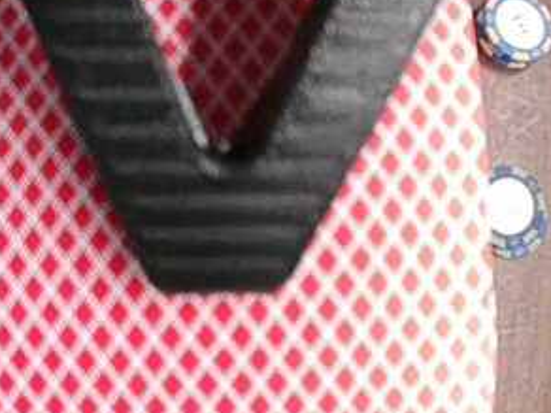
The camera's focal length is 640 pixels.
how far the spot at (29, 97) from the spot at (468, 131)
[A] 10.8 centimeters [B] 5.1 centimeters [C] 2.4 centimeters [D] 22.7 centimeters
B

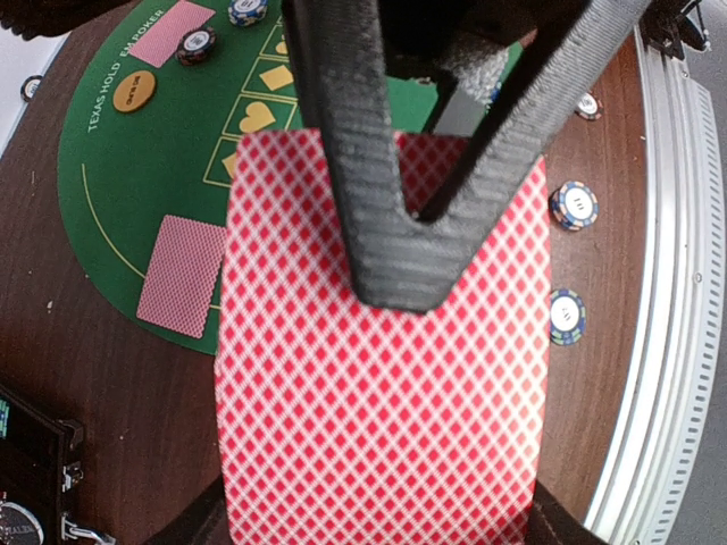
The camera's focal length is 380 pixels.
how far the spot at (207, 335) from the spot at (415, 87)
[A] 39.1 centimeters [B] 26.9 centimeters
B

